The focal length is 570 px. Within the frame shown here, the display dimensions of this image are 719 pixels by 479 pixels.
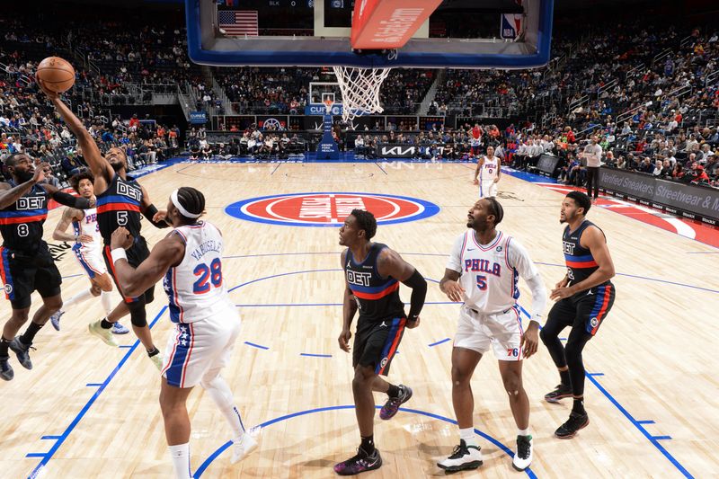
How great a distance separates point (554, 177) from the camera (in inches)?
803

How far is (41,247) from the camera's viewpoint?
5.27 meters

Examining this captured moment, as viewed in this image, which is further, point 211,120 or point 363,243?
point 211,120

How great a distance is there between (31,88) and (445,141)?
19.7 m

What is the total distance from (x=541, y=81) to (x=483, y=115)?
191 inches

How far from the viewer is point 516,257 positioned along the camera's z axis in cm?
377

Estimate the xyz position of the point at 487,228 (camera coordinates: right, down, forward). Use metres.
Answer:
(0.86, -0.07, 3.83)

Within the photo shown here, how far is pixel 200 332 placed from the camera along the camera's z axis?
3.40 m

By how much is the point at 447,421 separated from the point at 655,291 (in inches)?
188

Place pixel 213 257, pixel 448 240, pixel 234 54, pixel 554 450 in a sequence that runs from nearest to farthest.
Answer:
pixel 213 257 → pixel 554 450 → pixel 234 54 → pixel 448 240

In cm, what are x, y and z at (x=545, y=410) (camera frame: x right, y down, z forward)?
(154, 141, 470)

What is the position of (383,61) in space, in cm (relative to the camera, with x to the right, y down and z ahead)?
(27, -198, 634)

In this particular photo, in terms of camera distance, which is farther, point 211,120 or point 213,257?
point 211,120

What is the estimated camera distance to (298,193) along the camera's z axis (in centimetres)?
1614

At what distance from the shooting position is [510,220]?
12.7 m

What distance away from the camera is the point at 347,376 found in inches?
207

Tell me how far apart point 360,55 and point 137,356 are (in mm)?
3978

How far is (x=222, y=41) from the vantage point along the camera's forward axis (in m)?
6.11

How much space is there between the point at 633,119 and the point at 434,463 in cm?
2275

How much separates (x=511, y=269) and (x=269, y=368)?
8.84ft

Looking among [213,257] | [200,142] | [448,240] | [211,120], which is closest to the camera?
[213,257]

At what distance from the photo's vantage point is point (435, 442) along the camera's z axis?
4.21m

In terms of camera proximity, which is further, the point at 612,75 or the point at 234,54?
the point at 612,75
